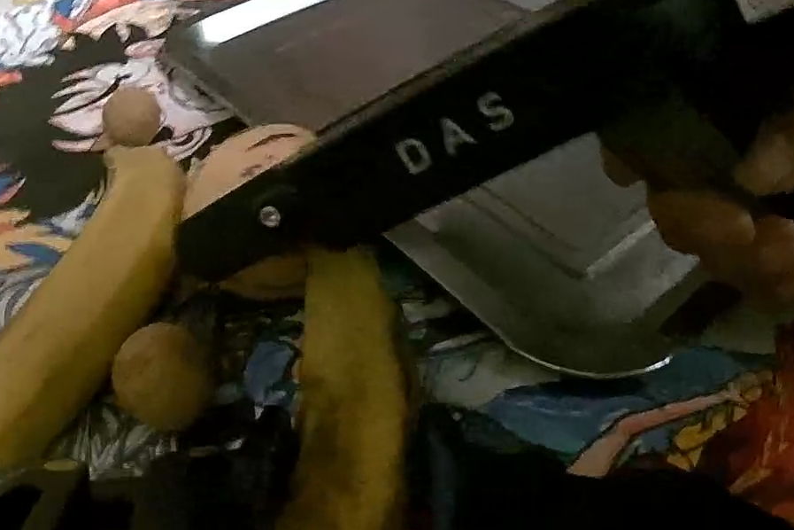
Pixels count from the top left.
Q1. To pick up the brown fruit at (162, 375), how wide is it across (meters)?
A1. About 0.027 m, judging by the image.

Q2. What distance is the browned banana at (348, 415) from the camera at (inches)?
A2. The camera is 5.2 in from the browned banana at (348, 415).

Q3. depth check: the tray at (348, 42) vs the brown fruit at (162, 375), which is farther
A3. The tray.

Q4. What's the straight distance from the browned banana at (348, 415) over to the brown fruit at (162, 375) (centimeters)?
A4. Approximately 5.5 cm.

